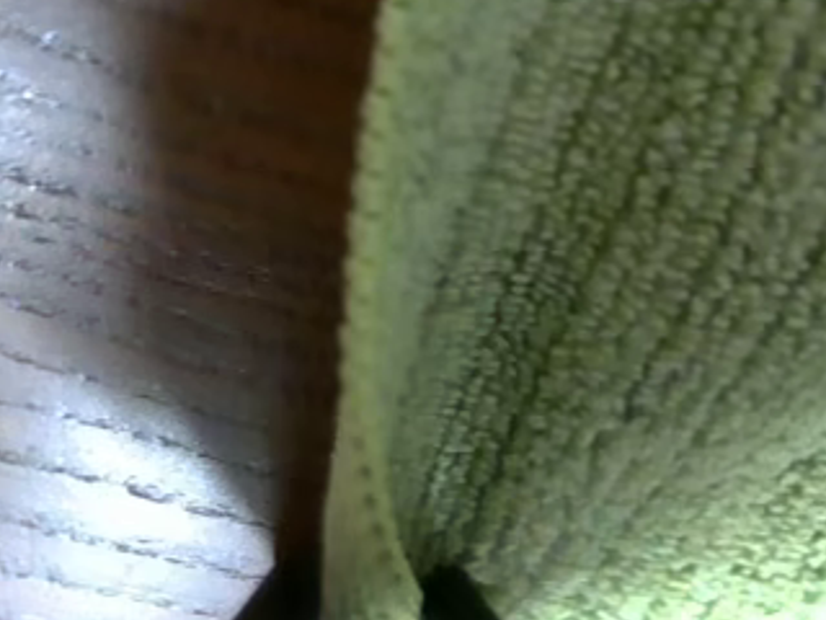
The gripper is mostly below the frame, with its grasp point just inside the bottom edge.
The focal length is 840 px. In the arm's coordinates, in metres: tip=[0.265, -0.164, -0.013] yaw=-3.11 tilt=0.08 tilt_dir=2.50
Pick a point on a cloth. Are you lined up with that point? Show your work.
Cloth: pixel (765, 226)
Where the gripper would land: (347, 600)
Gap right in the image ≈ 0.035 m
Gap up in the image ≈ 0.047 m
Image right, in the arm's axes = (cos(yaw), sin(yaw)) = (cos(-3.11), sin(-3.11)) = (-1.000, -0.032)
Image up, in the arm's axes = (-sin(yaw), cos(yaw)) = (0.032, -1.000)
Move = gap right × image right + gap up × image up = 0.035 × (-1.000, -0.032) + 0.047 × (0.032, -1.000) = (-0.033, -0.048) m
New position = tip + move = (0.265, -0.164) + (-0.033, -0.048) = (0.232, -0.212) m
Length of the move = √((-0.033)² + (-0.048)²) = 0.058 m
Lined up (within 0.02 m)? 0.058 ≥ 0.02, so no
